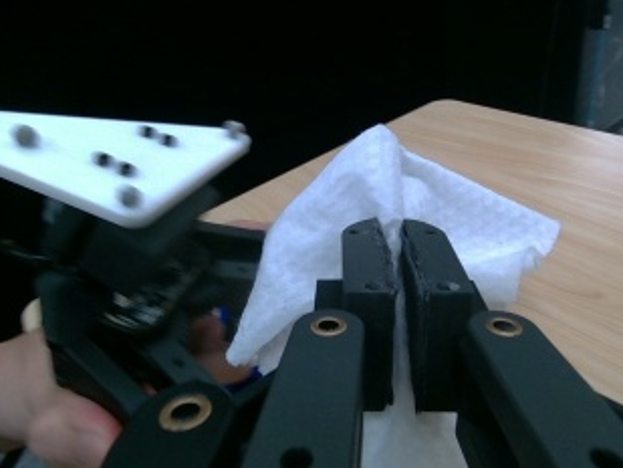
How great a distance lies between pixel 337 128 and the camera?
1.211 meters

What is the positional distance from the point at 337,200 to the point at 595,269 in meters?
0.282

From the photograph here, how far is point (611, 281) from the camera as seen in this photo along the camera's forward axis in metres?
0.301

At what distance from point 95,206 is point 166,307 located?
53 mm

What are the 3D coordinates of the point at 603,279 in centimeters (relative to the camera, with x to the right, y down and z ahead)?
(21.7, 3.4, 30.4)

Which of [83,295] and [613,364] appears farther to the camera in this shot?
[613,364]

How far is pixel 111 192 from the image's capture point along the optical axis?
0.123 meters

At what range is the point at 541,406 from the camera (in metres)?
0.052

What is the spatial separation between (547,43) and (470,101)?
0.277 meters

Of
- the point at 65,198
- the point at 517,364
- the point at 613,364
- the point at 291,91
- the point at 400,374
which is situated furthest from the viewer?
the point at 291,91

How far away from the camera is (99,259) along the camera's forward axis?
0.141 m

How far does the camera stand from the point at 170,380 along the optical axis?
0.152 metres

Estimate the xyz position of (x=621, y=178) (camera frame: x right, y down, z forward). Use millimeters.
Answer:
(301, -54, 395)

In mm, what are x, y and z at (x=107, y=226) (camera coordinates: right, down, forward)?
(-59, -2, 133)

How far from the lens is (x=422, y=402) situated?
8.0cm

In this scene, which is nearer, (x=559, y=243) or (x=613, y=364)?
(x=613, y=364)

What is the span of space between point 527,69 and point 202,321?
1.352 metres

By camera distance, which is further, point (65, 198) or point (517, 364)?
point (65, 198)

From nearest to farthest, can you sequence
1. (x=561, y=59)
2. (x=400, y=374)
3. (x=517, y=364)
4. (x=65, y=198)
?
(x=517, y=364) → (x=400, y=374) → (x=65, y=198) → (x=561, y=59)

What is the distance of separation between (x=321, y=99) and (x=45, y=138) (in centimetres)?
107.4

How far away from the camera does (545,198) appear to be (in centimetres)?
39.8

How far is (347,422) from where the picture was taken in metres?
0.052

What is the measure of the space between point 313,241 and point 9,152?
3.37 inches
